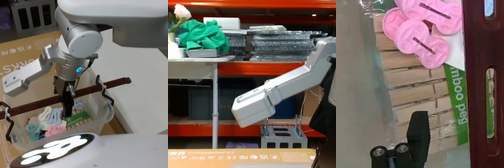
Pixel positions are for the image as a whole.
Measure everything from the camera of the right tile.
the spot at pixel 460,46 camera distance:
240 mm.
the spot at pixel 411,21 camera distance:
211 mm.
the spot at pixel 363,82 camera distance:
286 mm.
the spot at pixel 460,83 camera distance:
259 mm.
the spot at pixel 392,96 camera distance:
263 mm.
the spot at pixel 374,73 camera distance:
280 mm.
